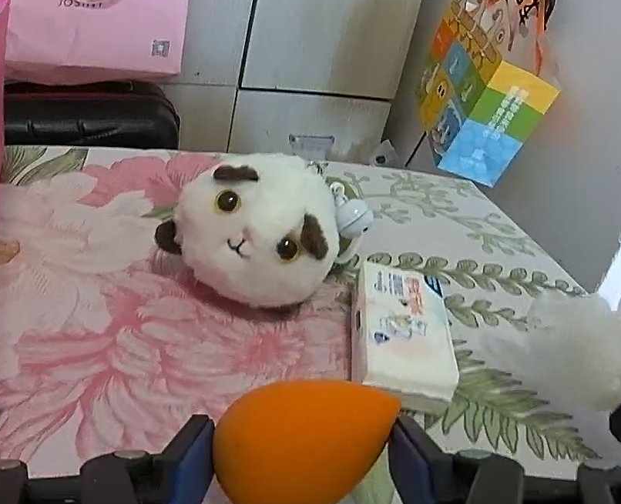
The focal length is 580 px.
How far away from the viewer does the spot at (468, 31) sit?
32.4 inches
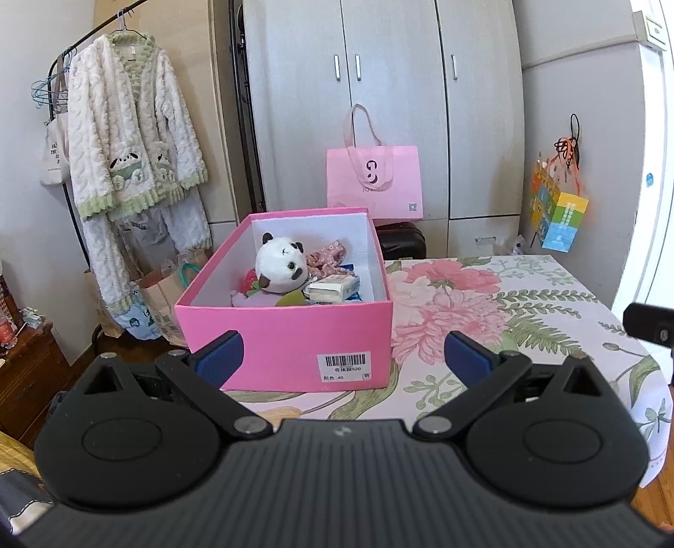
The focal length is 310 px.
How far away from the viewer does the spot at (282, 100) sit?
39.5 inches
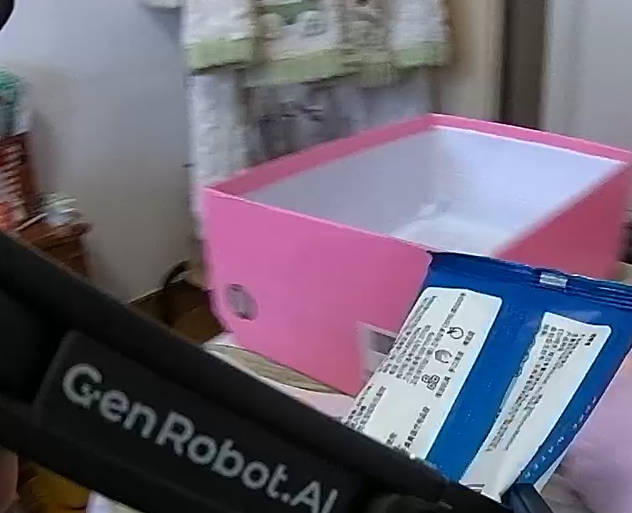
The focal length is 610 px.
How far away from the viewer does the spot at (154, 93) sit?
65.2 inches
